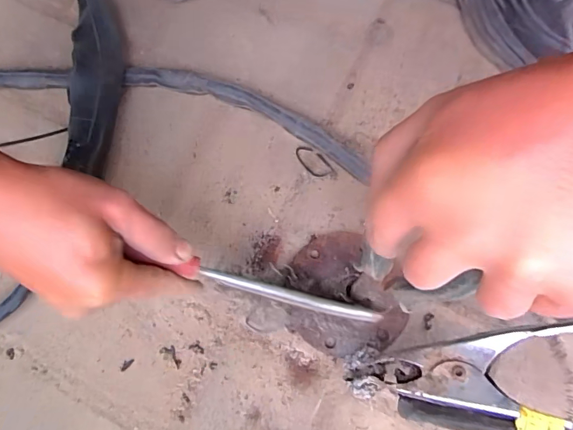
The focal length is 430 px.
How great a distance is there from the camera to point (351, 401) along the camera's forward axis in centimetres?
33.7

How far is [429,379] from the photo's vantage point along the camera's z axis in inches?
11.61

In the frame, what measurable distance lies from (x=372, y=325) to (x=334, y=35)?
0.29m

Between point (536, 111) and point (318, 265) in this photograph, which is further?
point (318, 265)

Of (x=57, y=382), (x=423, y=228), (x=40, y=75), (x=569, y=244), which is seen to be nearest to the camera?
(x=569, y=244)

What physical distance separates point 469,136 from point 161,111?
0.31 meters

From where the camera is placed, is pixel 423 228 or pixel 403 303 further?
pixel 403 303

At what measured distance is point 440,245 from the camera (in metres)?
0.17

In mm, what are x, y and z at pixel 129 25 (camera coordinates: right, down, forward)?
(-163, -193, 436)

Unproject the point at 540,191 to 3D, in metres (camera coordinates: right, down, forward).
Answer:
(0.084, -0.007, 0.156)

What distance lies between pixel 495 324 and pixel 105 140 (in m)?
0.37

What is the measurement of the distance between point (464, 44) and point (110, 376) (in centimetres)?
45.8

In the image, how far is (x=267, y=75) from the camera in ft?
1.41

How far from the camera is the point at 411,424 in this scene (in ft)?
1.10

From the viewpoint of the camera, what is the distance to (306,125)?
39.8 cm

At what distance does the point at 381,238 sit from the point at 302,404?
0.624ft

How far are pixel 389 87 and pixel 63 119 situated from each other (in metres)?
0.32

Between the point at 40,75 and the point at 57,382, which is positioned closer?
the point at 57,382

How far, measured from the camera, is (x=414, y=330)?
36.0 centimetres

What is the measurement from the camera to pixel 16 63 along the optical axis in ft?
1.38

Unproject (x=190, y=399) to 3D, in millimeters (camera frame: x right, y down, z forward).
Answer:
(-77, 147, 324)

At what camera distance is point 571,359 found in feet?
1.20

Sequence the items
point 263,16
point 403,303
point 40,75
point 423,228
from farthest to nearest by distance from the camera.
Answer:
point 263,16 → point 40,75 → point 403,303 → point 423,228
